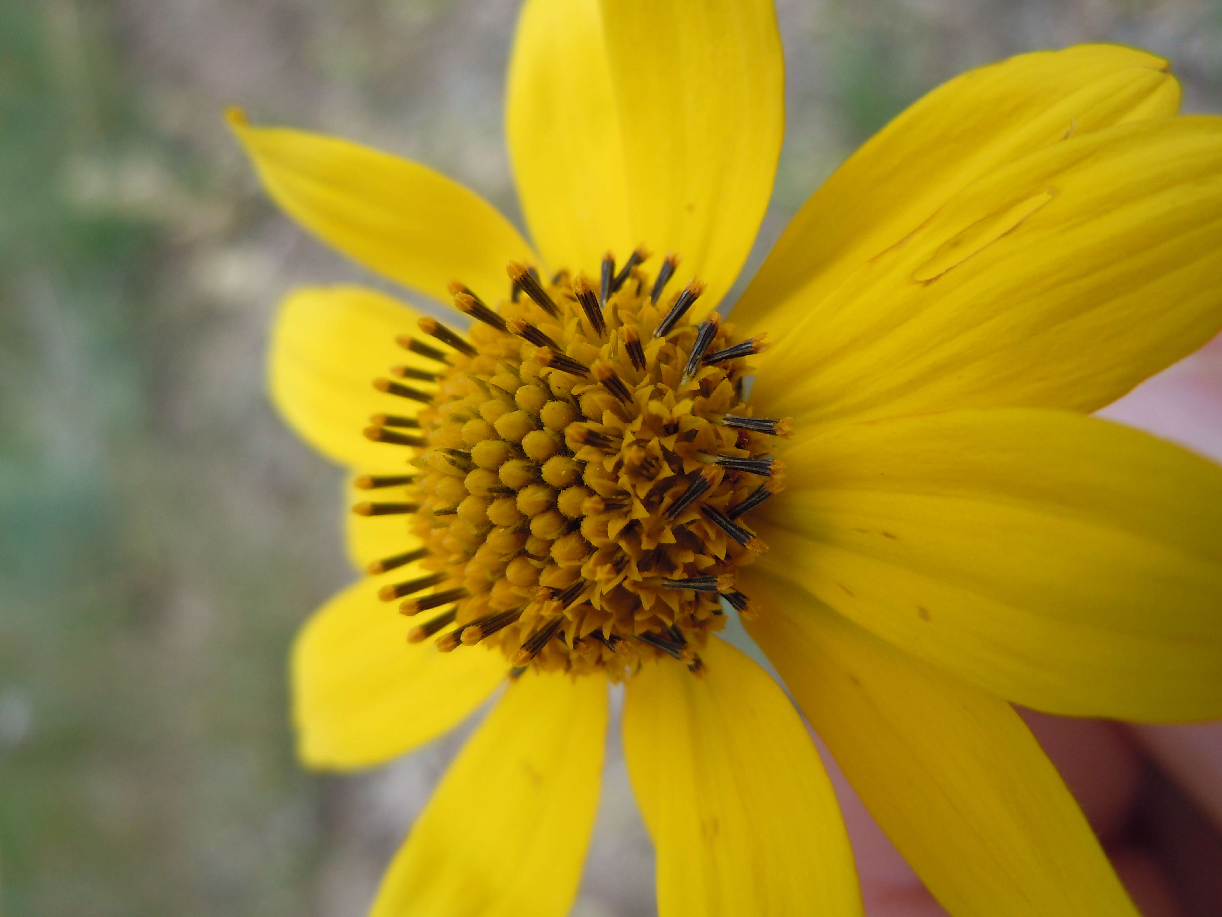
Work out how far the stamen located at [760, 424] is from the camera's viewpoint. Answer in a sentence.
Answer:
That's 3.4 cm.
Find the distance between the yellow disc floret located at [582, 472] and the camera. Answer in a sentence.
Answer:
The yellow disc floret located at [582, 472] sits about 3.5 cm away.
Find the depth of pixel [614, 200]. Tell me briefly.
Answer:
Looks like 4.2 cm.
